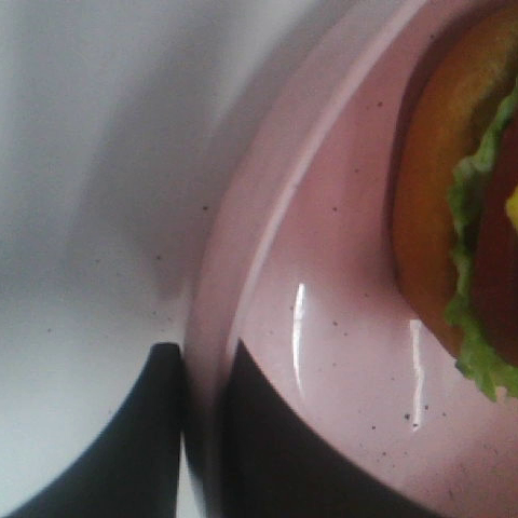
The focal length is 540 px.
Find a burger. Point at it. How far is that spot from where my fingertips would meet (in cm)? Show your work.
Where the fingertips would meet: pixel (186, 380), depth ≈ 12.0 cm
Burger: pixel (462, 188), depth ≈ 12.2 cm
Ahead = object depth - fingertip depth = 12.2 - 12.0 = 0.2 cm
Right of the fingertips ≈ 6.2 cm
Down from the fingertips ≈ -4.3 cm
Total distance = sqrt(ahead^2 + right^2 + down^2) = sqrt(0.2^2 + 6.2^2 + (-4.3)^2) = 7.5 cm
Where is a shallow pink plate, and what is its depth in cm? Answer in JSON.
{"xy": [297, 277], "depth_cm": 13.5}
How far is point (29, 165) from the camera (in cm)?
11.5
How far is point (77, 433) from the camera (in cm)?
14.9
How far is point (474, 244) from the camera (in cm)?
12.3
